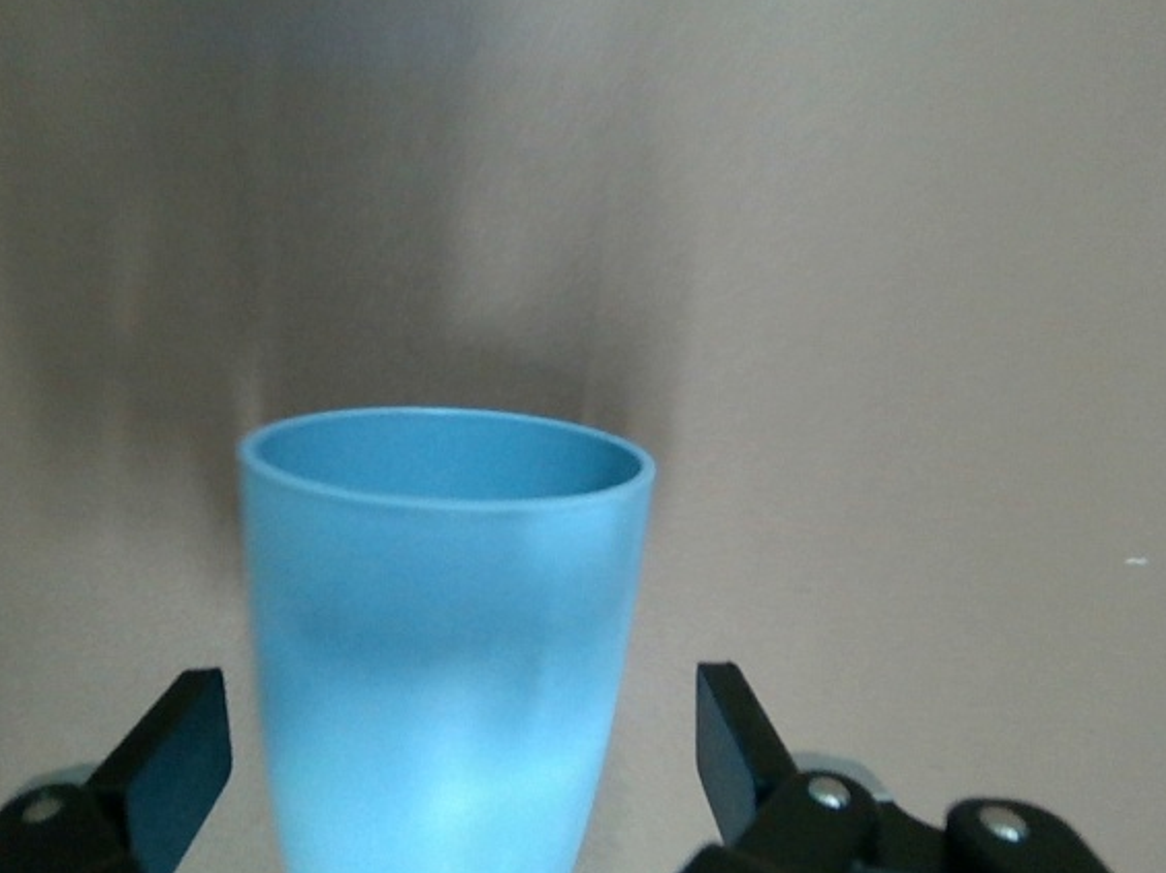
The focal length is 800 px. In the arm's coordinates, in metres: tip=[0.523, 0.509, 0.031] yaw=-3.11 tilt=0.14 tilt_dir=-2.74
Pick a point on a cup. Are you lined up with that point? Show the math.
Cup: at (440, 630)
Where the gripper would land: (464, 696)
Gap right in the picture ≈ -0.006 m
Gap up in the picture ≈ 0.024 m
Picture right, in the arm's axes = (cos(yaw), sin(yaw)) = (cos(-3.11), sin(-3.11)) = (-1.000, -0.032)
Picture up, in the arm's axes = (-sin(yaw), cos(yaw)) = (0.032, -1.000)
Move = gap right * picture right + gap up * picture up = -0.006 * (-1.000, -0.032) + 0.024 * (0.032, -1.000) = (0.007, -0.024) m
Goal = tip + move = (0.523, 0.509) + (0.007, -0.024) = (0.530, 0.485) m
Distance to move = sqrt(0.007^2 + (-0.024)^2) = 0.025 m
Lined up (within 0.02 m)? 0.025 >= 0.02, so no
